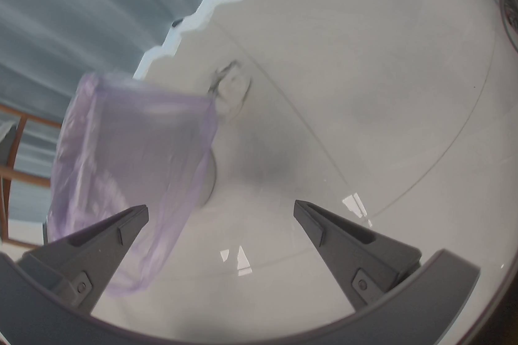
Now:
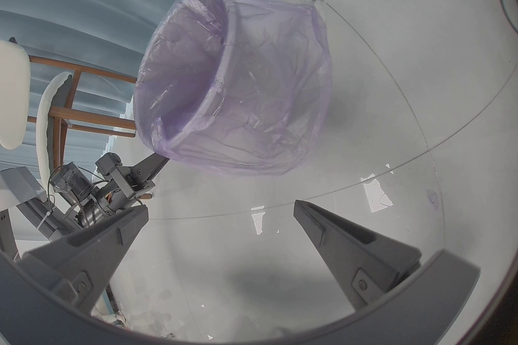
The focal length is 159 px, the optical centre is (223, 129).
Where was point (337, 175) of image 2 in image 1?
[257, 251]
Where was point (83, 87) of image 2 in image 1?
[32, 131]
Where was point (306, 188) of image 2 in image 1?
[228, 262]
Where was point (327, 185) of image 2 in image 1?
[248, 261]
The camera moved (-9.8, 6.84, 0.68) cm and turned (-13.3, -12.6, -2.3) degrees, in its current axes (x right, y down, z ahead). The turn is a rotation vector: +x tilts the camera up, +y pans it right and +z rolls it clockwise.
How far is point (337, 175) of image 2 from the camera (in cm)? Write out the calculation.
Same point in image 1: (257, 251)
Lens distortion: too large to triangulate
Depth by eye: about 23.4 cm
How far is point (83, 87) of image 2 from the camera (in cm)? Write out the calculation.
Same point in image 1: (32, 131)
Lens distortion: too large to triangulate
Depth by eye: about 72.0 cm
